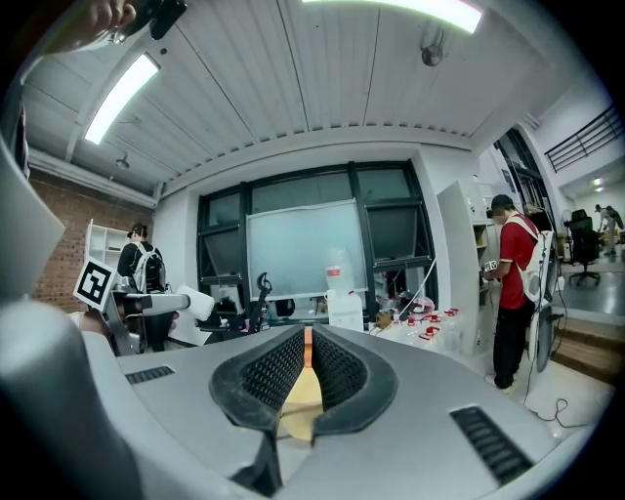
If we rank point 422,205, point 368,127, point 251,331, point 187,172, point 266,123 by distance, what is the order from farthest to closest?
point 187,172 → point 422,205 → point 368,127 → point 266,123 → point 251,331

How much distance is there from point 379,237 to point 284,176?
64.49 inches

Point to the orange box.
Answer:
(309,347)

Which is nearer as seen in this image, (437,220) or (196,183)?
(437,220)

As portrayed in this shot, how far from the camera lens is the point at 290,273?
1.939m

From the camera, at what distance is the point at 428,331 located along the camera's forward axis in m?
0.981

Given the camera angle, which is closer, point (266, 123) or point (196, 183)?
point (266, 123)

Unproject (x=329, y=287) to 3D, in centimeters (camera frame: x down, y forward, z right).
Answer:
(34.8, 137.7, 18.1)

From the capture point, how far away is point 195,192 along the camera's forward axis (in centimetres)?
206.3

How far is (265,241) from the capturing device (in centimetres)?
201.1

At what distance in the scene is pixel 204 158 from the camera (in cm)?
171.4

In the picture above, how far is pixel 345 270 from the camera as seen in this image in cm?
129.4

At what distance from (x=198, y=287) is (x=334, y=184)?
8.765 feet

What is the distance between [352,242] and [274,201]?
1285mm

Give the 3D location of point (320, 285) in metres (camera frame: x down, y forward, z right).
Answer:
(0.449, 1.887, 0.133)

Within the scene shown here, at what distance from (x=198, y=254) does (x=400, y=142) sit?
136.45 inches

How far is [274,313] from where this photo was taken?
81.15 inches

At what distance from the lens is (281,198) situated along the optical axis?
7.005 feet
